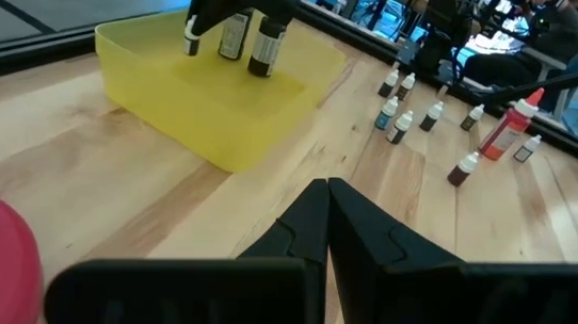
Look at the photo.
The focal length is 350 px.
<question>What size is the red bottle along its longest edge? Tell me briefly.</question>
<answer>About 0.124 metres, I think.</answer>
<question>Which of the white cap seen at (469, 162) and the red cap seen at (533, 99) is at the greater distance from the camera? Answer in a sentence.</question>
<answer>The red cap, it's more distant.</answer>
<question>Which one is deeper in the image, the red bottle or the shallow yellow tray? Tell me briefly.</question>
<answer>The red bottle, I'd say.</answer>
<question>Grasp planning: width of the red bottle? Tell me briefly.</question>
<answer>Looks like 0.035 metres.</answer>
